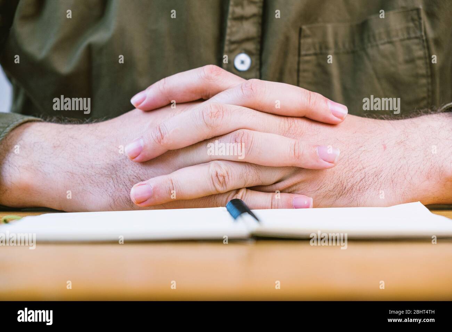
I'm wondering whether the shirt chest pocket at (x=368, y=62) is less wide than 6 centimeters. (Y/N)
N
